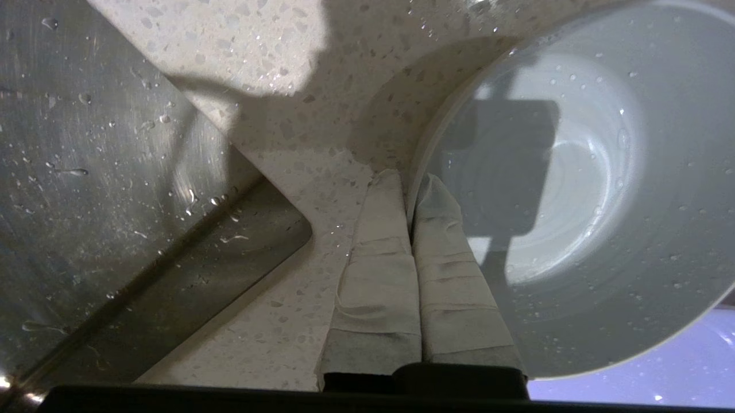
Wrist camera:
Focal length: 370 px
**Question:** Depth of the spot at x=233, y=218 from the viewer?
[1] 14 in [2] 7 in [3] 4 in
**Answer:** 1

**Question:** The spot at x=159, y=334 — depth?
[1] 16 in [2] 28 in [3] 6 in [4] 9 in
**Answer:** 1

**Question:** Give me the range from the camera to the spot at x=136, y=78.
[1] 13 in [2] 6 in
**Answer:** 1

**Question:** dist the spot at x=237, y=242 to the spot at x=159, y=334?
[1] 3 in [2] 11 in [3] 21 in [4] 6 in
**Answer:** 4

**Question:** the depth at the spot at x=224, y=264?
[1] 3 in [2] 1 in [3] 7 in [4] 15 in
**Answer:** 4

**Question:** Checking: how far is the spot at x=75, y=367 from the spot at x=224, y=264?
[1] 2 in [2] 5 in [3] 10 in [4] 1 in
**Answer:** 3

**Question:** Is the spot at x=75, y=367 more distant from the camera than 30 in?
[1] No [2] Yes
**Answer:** 1

